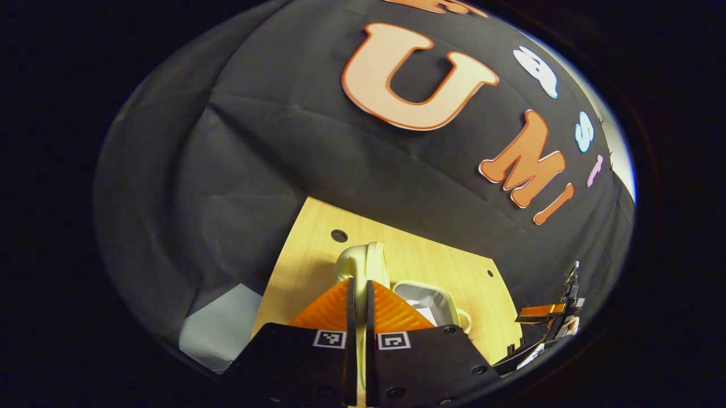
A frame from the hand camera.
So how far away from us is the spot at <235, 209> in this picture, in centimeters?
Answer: 56.3 cm.
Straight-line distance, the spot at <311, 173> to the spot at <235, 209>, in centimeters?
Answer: 34.0 cm.
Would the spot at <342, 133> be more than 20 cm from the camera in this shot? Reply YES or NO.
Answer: YES.
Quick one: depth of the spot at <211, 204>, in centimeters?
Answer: 50.0 cm.
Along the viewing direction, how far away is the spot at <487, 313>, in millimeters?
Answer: 501 mm.
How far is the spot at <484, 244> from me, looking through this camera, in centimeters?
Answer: 74.1 cm.
